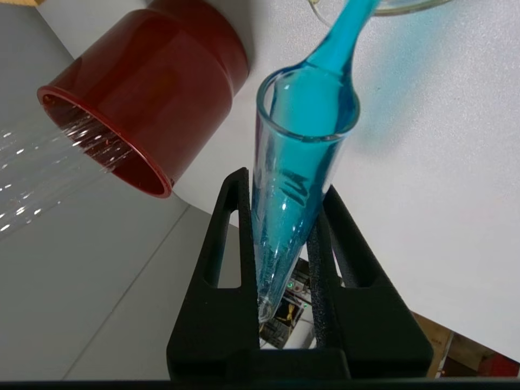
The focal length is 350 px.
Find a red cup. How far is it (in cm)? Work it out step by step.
Pixel: (155, 80)
Opposite edges: (101, 37), (213, 133)
Size in pixels = sqrt((213 - 101)^2 + (133 - 37)^2) = 148 px
Physical size: about 7.4 cm
Depth = focal length * physical size / size in pixels = 350 * 7.4 / 148 = 17.5 cm
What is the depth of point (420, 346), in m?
0.067
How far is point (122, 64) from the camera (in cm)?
16.2
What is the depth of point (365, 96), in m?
0.184
